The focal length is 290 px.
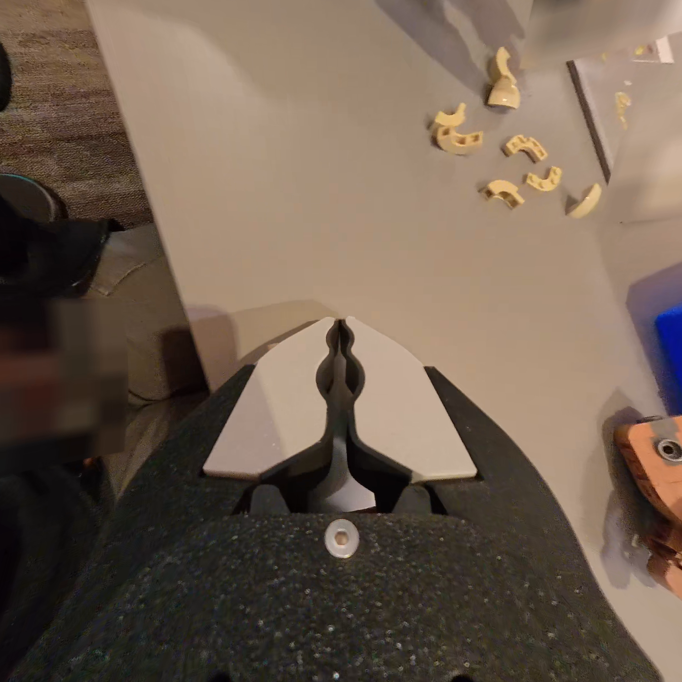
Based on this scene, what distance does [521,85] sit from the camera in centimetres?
20.3

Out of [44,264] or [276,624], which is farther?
[44,264]

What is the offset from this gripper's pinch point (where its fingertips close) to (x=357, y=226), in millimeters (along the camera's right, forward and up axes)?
(9, 14, 53)

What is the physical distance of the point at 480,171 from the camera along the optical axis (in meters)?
0.184

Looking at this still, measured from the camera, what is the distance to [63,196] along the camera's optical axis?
0.841 metres

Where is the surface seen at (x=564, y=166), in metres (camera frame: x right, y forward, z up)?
(0.159, 0.204, 0.124)

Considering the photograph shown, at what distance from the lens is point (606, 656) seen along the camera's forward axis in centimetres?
4.0

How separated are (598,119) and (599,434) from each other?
9.01 inches

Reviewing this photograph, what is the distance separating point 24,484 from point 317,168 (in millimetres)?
259

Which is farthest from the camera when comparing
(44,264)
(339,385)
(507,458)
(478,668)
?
(44,264)

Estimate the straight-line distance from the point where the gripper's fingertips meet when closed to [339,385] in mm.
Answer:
32

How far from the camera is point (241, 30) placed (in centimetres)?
15.4

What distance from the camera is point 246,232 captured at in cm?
14.2

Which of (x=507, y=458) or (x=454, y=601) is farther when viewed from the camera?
(x=507, y=458)

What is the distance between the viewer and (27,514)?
0.174 meters

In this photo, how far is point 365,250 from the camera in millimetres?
157

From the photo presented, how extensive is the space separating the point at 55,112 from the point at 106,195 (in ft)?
0.932

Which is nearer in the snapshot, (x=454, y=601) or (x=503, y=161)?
(x=454, y=601)

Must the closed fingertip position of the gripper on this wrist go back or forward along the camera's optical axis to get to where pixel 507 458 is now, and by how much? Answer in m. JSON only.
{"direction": "back", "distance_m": 0.076}

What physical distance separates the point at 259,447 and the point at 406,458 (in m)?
0.035

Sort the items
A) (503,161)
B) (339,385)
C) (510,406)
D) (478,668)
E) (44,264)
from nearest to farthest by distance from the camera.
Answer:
(478,668)
(339,385)
(510,406)
(503,161)
(44,264)

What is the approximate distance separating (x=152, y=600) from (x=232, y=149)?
0.173 m

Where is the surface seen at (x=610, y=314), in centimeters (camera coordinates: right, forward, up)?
(18.6, 19.8, 1.8)

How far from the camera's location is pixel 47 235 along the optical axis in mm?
256

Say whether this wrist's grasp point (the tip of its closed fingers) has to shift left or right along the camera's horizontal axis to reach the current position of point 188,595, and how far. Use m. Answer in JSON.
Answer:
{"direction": "left", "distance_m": 0.023}

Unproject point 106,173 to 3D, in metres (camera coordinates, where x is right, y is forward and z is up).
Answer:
(-0.721, 0.880, 0.515)

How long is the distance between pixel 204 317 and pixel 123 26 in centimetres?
14.8
